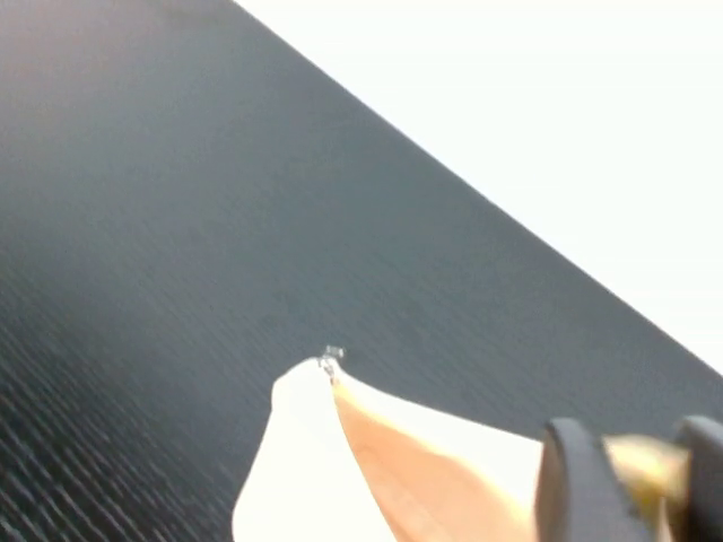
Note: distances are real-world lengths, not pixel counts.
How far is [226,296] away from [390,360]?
0.070 meters

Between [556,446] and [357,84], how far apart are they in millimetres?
274

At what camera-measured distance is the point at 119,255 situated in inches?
10.72

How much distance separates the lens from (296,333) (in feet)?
0.874

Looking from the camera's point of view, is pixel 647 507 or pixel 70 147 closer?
pixel 647 507

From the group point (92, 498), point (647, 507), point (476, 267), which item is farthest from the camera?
point (476, 267)

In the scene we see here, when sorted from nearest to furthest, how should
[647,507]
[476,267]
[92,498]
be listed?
[647,507] < [92,498] < [476,267]

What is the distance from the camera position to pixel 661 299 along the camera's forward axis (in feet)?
1.020

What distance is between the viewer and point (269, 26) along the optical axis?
36.3 cm

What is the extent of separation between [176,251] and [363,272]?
7.8 cm

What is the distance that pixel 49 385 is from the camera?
23.7 cm

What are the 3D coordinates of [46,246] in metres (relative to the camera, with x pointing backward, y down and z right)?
(-0.268, -0.013, -0.119)

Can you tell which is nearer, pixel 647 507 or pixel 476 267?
pixel 647 507

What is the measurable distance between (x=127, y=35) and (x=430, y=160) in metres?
0.164

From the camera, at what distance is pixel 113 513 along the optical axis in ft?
0.717

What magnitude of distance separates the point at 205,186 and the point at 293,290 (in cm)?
6.5

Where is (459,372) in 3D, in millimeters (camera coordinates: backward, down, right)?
(-271, 37, 43)

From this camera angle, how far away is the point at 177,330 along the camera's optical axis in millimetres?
257

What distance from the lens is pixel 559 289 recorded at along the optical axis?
30.5cm

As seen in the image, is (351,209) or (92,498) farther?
(351,209)

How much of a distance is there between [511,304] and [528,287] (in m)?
0.014

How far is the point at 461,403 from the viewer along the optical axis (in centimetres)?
26.3

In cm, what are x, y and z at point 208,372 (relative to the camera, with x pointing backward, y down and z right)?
(-25.1, 3.4, -5.3)
